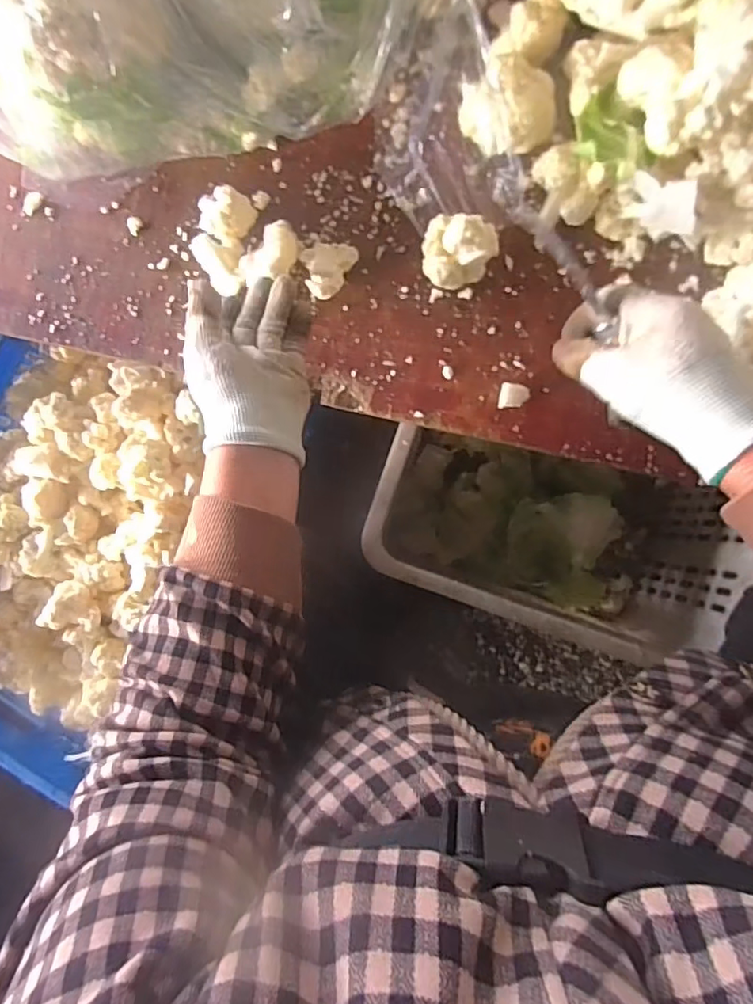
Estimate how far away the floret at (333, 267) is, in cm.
47.6
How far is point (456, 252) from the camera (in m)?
0.422
